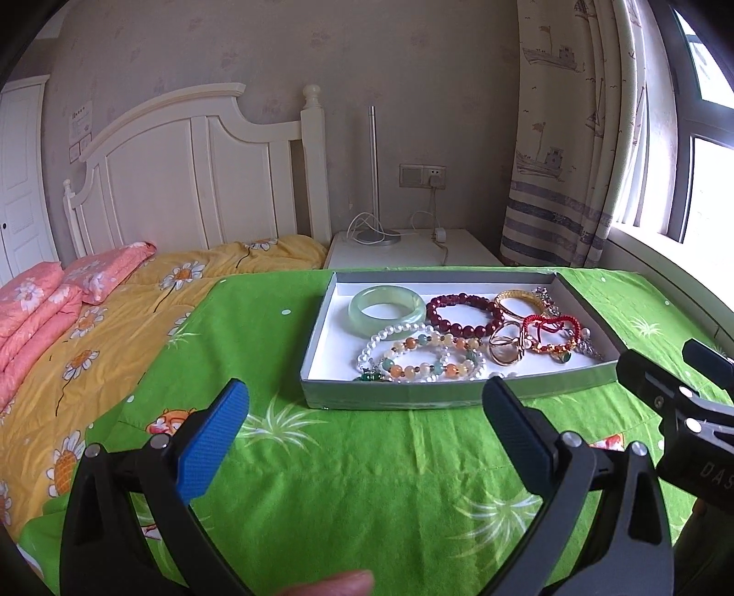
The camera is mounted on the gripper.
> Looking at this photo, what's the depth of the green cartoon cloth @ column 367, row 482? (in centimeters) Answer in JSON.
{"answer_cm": 14.9}
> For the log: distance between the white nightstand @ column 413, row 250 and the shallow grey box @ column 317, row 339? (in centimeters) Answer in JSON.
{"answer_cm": 67.2}
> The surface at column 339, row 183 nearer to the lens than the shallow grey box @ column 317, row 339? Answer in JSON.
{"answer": false}
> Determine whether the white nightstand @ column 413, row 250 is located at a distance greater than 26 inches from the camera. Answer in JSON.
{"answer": true}
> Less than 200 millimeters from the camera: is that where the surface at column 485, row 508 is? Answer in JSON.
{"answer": true}
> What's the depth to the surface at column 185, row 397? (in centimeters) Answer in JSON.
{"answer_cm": 20.3}
